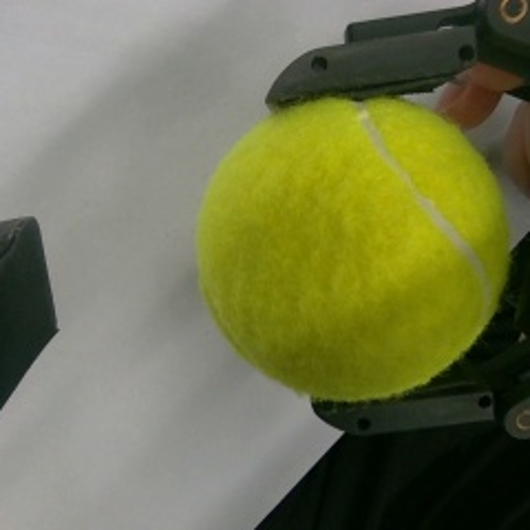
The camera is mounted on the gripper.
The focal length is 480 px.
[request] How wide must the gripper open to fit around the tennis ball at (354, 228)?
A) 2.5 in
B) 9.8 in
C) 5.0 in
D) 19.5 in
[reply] A
